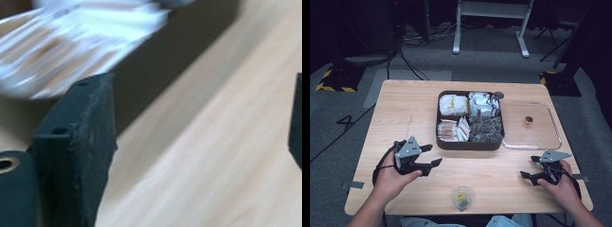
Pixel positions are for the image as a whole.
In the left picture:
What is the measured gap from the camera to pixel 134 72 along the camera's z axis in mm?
220

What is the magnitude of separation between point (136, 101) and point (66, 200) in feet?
0.53

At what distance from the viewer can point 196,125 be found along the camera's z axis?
0.25 meters

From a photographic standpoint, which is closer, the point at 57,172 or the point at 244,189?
the point at 57,172

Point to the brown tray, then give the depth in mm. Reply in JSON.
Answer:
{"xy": [176, 57], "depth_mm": 258}

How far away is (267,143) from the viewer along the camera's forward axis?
237 mm

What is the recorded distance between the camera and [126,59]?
0.680ft

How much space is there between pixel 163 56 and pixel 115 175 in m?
0.09

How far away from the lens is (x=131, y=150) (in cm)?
23.8

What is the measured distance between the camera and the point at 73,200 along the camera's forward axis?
0.266 ft

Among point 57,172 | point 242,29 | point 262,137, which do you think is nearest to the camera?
point 57,172

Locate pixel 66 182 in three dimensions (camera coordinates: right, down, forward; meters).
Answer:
(-0.018, 0.015, 0.080)

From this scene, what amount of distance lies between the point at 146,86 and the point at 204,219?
0.10 metres

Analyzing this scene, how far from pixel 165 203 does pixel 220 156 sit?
0.161 ft

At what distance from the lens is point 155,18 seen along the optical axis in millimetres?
244

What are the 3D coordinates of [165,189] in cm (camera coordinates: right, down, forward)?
(0.9, 4.7, 21.9)

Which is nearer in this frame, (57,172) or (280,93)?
(57,172)

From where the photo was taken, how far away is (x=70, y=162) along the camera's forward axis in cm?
7.8
